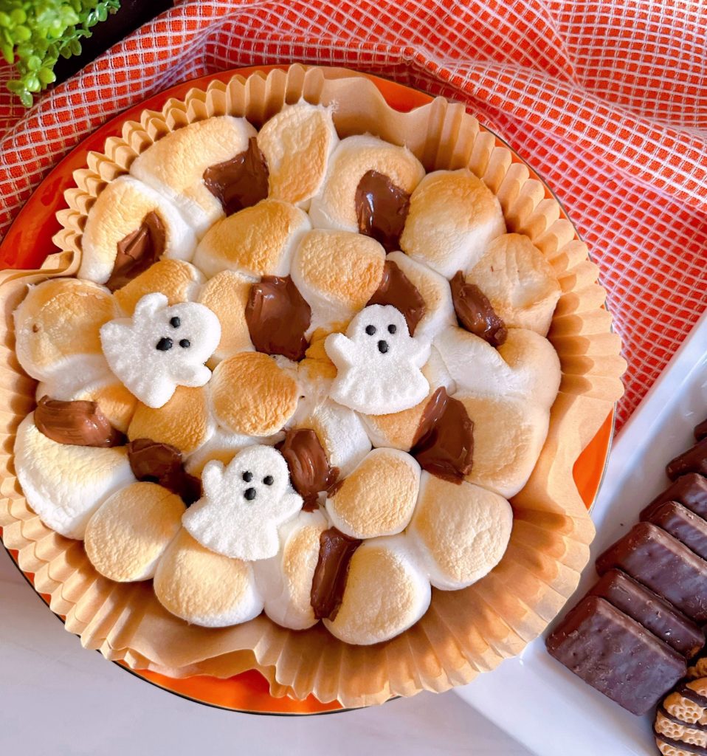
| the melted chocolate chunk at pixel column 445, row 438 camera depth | 15 inches. |
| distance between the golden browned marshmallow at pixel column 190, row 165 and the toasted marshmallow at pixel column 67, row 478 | 4 inches. |
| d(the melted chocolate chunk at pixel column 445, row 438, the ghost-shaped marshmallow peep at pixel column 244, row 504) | 3 inches. |
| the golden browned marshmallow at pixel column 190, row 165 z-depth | 15 inches. |
